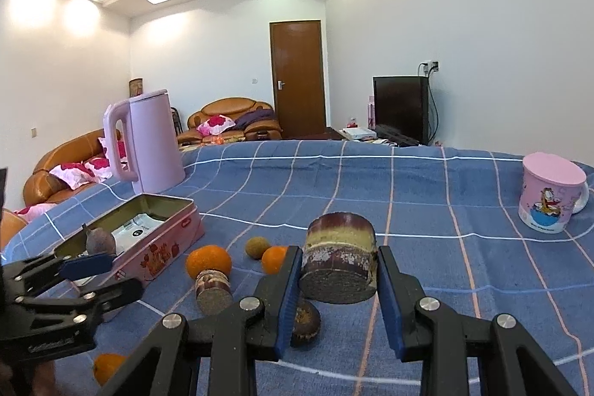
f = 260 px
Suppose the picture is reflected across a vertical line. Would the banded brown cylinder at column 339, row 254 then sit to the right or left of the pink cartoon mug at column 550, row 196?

right

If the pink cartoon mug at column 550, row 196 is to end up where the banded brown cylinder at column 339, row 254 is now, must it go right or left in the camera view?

left

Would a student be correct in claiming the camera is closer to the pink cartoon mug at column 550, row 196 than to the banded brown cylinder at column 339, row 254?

no

